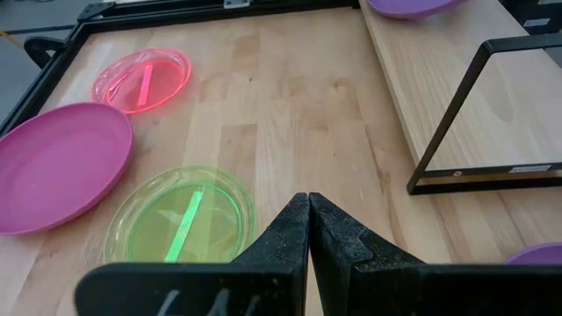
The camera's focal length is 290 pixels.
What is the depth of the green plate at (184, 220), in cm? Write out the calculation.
Real span ≈ 15.9 cm
Edges: (116, 214), (253, 213)
Span in the image = √((253 − 116)² + (214 − 213)²) = 137 px
Depth = focal length × real span ÷ span in the image = 290 × 15.9 ÷ 137 = 33.7 cm
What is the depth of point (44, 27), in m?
2.45
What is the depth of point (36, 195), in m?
0.34
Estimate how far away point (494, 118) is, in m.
0.29
